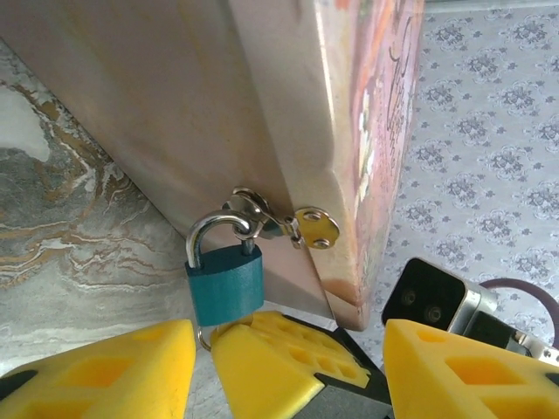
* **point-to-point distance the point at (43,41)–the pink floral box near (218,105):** 5 centimeters
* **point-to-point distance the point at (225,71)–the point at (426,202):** 62 centimeters
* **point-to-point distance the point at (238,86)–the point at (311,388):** 8 centimeters
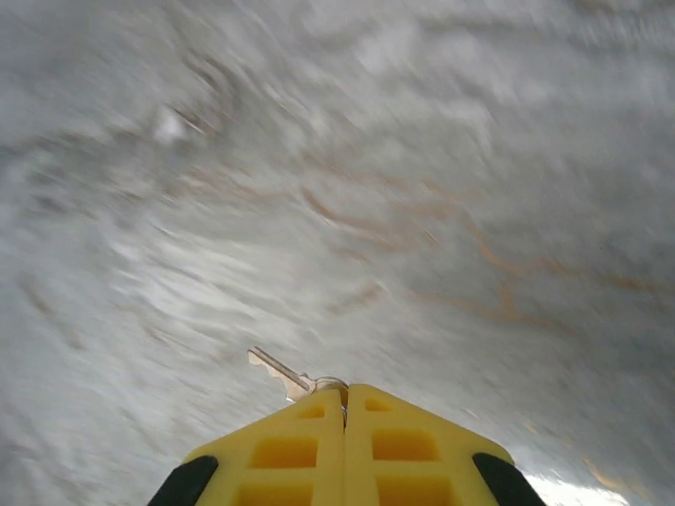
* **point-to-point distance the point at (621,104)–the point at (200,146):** 17 centimeters
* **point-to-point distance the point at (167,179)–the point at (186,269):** 5 centimeters
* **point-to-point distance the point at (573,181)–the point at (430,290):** 5 centimeters
